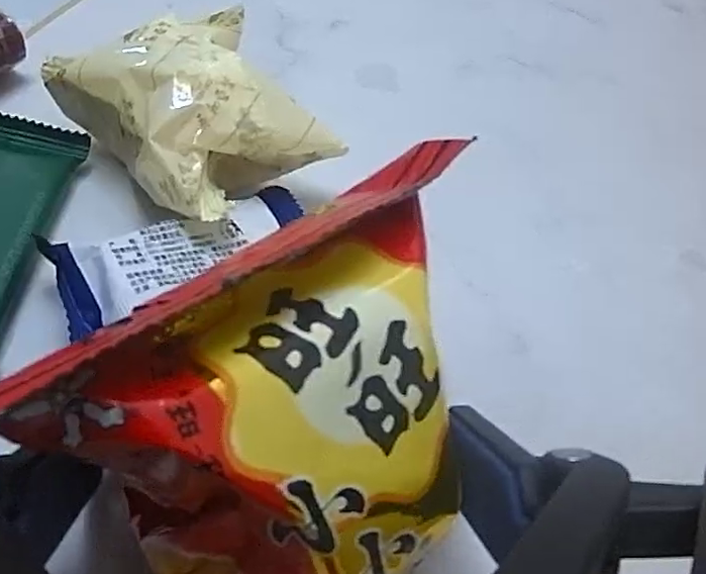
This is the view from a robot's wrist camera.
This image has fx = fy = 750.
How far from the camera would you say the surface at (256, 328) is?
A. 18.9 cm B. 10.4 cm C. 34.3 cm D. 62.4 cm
B. 10.4 cm
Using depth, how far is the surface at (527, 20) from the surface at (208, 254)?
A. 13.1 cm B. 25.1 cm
B. 25.1 cm
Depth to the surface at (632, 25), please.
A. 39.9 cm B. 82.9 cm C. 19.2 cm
A. 39.9 cm
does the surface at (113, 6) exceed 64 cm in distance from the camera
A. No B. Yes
A. No
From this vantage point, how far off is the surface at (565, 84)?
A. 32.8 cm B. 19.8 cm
A. 32.8 cm
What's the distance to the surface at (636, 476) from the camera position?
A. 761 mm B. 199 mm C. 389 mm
B. 199 mm
